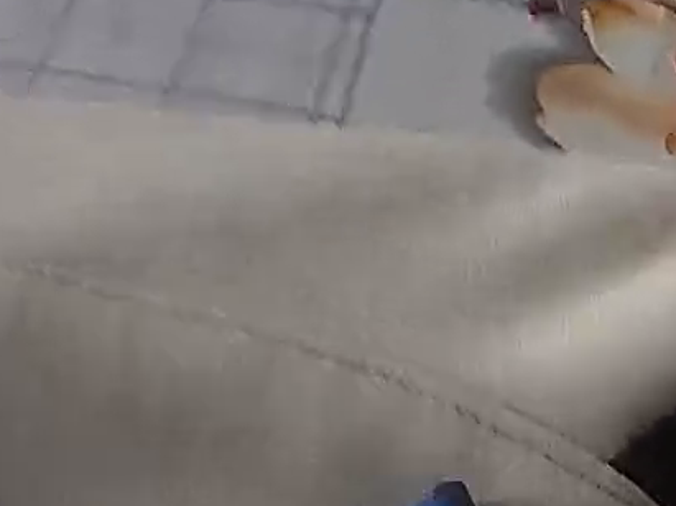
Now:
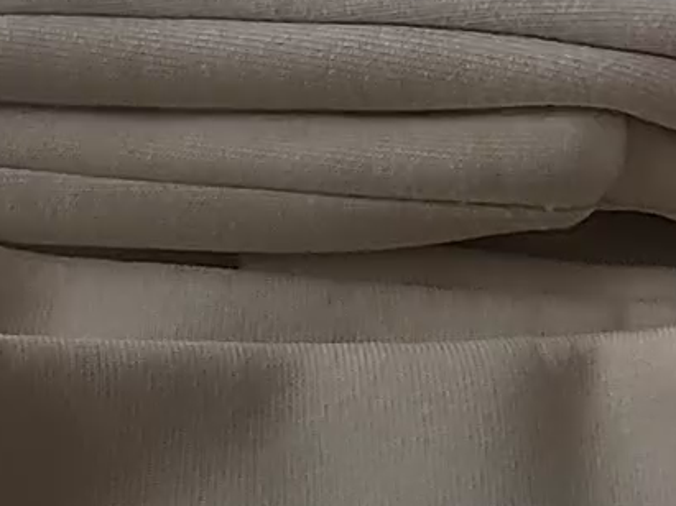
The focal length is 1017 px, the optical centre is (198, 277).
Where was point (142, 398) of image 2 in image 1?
out of view
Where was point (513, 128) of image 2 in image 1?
out of view
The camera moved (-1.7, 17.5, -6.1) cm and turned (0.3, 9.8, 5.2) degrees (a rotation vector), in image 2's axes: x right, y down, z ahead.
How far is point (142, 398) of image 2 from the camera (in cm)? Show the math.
Match in image 1: out of view, so can't triangulate
Depth by eye ≈ 11.9 cm
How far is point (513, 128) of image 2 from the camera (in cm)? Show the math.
Match in image 1: out of view, so can't triangulate
Depth by eye ≈ 12.1 cm
